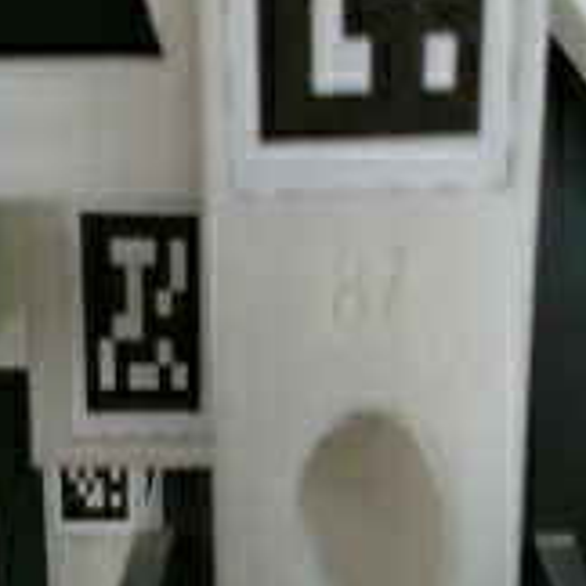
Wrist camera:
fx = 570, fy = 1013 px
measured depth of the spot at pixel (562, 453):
209 mm.
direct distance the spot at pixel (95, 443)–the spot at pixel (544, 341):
160 mm.
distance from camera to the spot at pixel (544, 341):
203 mm.
